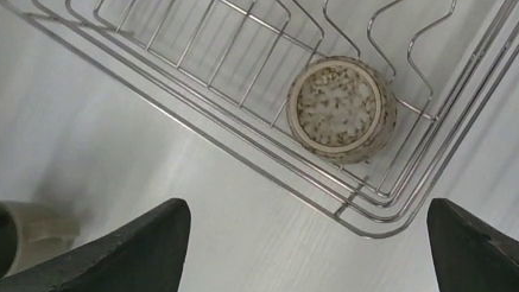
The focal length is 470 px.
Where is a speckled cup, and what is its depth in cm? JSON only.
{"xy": [355, 94], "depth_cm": 29.0}
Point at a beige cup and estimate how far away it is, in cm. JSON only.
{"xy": [40, 235], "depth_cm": 34.4}
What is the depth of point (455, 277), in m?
0.121
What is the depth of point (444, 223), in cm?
13.1
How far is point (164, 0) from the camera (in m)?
0.388
